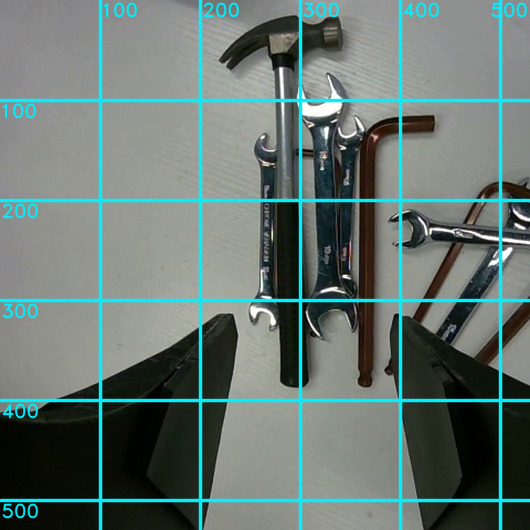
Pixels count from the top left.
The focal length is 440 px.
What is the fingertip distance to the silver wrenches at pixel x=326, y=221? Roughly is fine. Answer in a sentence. Measured from the fingertips, the silver wrenches at pixel x=326, y=221 are 15 cm away.
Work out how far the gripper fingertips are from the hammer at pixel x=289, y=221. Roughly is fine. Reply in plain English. Straight-line range from the fingertips to the hammer at pixel x=289, y=221: 15 cm.
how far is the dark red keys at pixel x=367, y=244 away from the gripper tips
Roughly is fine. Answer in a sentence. Measured at the fingertips, my distance to the dark red keys at pixel x=367, y=244 is 14 cm.
